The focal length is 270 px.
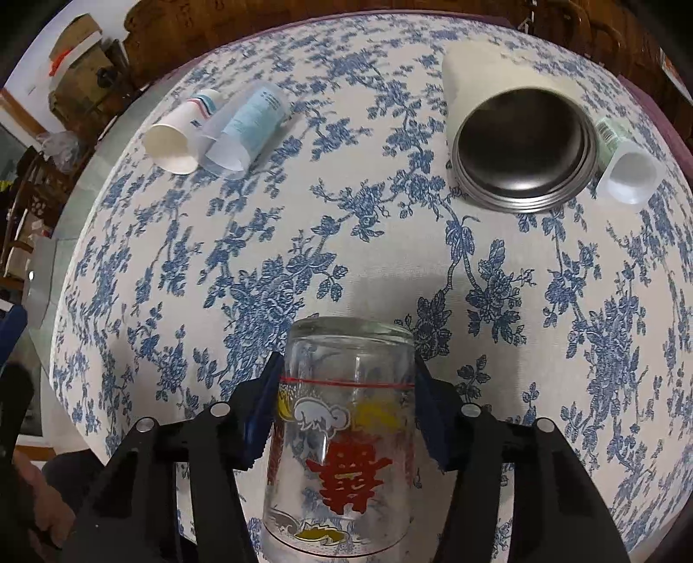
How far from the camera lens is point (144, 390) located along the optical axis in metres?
0.161

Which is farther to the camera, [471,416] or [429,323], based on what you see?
[429,323]

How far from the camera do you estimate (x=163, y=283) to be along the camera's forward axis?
0.186 metres

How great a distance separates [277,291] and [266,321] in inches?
0.77

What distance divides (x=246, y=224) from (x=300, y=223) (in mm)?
43

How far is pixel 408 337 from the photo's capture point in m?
0.097

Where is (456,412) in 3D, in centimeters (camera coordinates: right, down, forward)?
(3.7, 4.0, 7.6)

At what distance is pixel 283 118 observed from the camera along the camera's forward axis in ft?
0.646

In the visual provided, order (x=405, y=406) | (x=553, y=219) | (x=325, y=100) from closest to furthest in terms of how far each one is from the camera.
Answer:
(x=405, y=406), (x=553, y=219), (x=325, y=100)

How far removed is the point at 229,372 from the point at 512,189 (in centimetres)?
21.5

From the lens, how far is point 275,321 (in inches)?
6.09

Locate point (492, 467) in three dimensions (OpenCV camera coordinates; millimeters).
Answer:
(38, 45, 50)

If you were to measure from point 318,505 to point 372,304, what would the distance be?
4.12 inches

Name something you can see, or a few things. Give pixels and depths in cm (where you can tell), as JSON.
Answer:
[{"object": "small white cup", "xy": [624, 165]}, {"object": "blue floral tablecloth", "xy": [347, 243], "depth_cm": 16.0}, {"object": "clear glass cup", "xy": [347, 433]}]

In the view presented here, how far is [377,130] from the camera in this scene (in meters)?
0.187

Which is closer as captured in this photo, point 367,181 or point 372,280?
point 372,280

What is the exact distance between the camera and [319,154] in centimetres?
18.9

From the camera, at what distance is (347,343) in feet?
0.282
